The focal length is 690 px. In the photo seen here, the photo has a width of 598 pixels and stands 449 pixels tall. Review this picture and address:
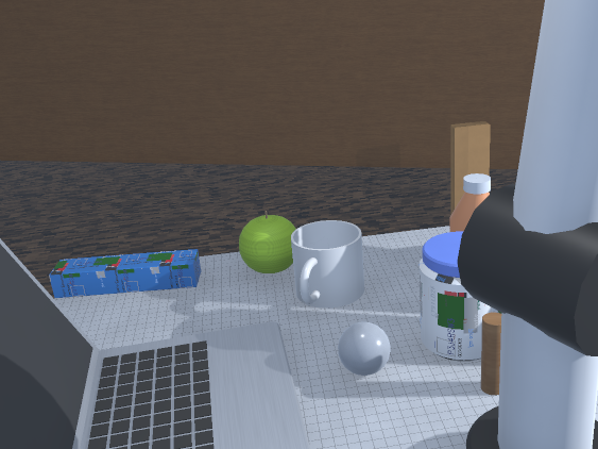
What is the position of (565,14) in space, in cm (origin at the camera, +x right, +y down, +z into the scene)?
(16.4, -12.9, 41.5)

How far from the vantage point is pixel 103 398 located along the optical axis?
27.77 inches

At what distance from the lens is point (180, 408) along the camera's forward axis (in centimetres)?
67.9

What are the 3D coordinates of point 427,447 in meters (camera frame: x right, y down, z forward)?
(0.114, 0.197, 0.613)

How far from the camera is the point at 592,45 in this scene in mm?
408

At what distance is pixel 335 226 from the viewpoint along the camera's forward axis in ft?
2.93

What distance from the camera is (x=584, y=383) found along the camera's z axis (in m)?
0.49

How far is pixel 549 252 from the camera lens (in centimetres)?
44.1

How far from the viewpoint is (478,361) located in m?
0.72

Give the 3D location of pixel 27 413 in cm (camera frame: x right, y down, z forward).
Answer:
(-22.6, 15.7, 59.6)

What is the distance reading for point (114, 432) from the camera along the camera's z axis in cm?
65.5

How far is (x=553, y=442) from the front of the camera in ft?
1.66
